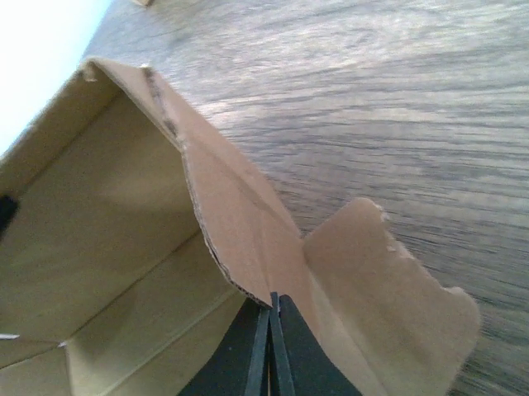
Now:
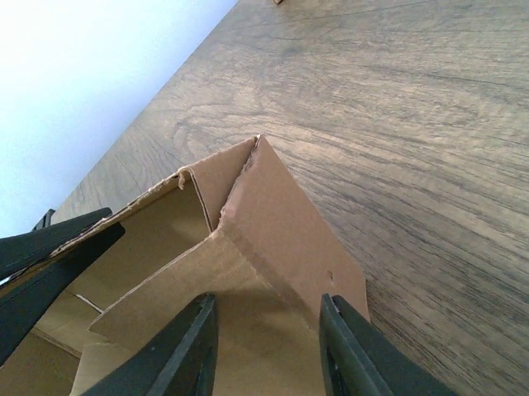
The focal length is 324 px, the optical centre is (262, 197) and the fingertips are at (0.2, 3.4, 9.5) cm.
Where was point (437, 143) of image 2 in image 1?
[348, 65]
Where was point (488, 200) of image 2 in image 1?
[412, 91]
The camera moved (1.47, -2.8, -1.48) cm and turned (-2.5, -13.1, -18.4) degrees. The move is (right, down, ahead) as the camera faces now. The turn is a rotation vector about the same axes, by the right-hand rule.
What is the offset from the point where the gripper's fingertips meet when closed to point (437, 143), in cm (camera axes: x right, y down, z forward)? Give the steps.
In image 1: (348, 65)
Lens distortion: small
Without the rotation = (348, 65) rotated by (2.5, 13.1, 18.4) degrees = (482, 84)
Disparity in y = 84 - 143 = -59 px
Pixels from centre = 84 - 197 = -113 px
Depth = (focal length * move down - pixels from centre * move ahead) / disparity = (324 * (-2.8) - (-113) * (-1.48)) / (-59) = (-907.2 - 167.24) / (-59) = -1074.44 / (-59) = 18.2 cm
Right of the camera ~ 10.0 cm
Down from the camera ~ -3.1 cm
Offset = (right, down, depth) - fingertips = (10.0, -3.1, 18.2) - (0.2, 3.4, 9.5) = (9.8, -6.5, 8.7) cm
Is that point where the fingertips would close? no
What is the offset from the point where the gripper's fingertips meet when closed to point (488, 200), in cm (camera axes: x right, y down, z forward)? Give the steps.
In image 1: (412, 91)
Lens distortion: small
Without the rotation = (412, 91) rotated by (2.5, 13.1, 18.4) degrees = (552, 132)
Disparity in y = 132 - 200 = -68 px
Pixels from centre = 132 - 197 = -65 px
Depth = (focal length * move down - pixels from centre * move ahead) / disparity = (324 * (-2.8) - (-65) * (-1.48)) / (-68) = (-907.2 - 96.2) / (-68) = -1003.4 / (-68) = 14.8 cm
Right of the camera ~ 10.5 cm
Down from the camera ~ 0.1 cm
Offset = (right, down, depth) - fingertips = (10.5, 0.1, 14.8) - (0.2, 3.4, 9.5) = (10.3, -3.3, 5.3) cm
Is that point where the fingertips would close? no
